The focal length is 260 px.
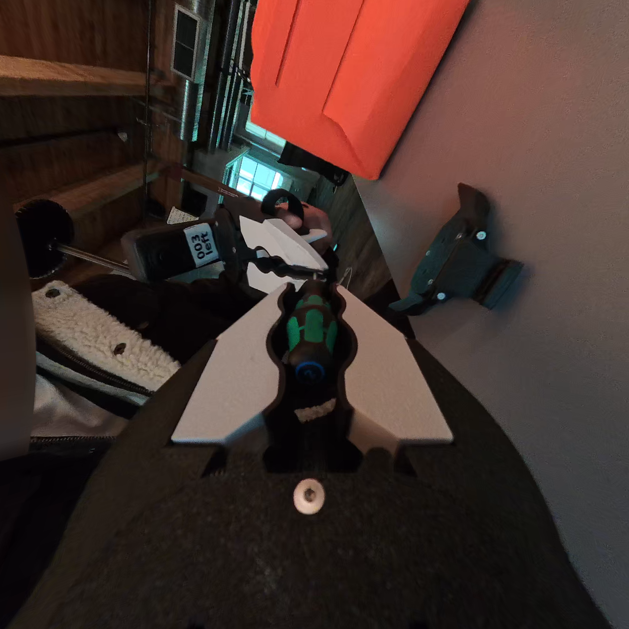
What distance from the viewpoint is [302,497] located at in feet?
0.168

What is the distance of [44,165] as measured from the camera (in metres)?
3.027

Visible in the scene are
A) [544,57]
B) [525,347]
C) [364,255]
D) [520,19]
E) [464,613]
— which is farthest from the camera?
[364,255]

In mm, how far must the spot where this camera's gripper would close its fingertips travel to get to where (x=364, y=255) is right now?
2467

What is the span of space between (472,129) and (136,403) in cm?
49.5

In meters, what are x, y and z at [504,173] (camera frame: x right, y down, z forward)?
(0.161, -0.119, 0.223)

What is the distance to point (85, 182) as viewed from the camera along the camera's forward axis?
3608 millimetres

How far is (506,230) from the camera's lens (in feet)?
0.660

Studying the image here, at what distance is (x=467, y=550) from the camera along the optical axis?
1.69 inches

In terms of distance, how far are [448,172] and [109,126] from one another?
516.6 centimetres

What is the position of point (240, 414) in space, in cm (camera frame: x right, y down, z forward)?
(-1.9, 2.6, 6.8)

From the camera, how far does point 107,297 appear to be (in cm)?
38.8

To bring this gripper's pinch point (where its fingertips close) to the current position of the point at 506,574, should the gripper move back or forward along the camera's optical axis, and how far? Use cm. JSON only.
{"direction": "back", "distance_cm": 11.2}

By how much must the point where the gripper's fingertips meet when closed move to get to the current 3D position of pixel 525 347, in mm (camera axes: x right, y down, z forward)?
(129, 35, 8)

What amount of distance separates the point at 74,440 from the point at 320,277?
0.891 ft

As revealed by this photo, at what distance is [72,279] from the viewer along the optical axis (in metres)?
3.558

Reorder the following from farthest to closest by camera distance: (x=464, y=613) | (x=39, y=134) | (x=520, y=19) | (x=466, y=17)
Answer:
(x=39, y=134) > (x=466, y=17) > (x=520, y=19) > (x=464, y=613)

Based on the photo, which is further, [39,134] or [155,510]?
[39,134]

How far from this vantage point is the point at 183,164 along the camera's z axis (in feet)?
16.262

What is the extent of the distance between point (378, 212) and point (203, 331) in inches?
14.49

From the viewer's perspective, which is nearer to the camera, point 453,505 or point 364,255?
point 453,505

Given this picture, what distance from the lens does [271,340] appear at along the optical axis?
0.098 metres

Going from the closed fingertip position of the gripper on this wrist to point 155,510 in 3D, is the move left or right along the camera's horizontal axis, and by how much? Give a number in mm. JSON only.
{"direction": "left", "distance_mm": 28}

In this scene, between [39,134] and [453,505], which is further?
[39,134]

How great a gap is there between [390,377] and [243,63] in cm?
589.1

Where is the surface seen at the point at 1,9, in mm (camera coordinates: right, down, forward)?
(-2587, -2514, 2179)

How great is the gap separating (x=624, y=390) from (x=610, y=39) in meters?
0.233
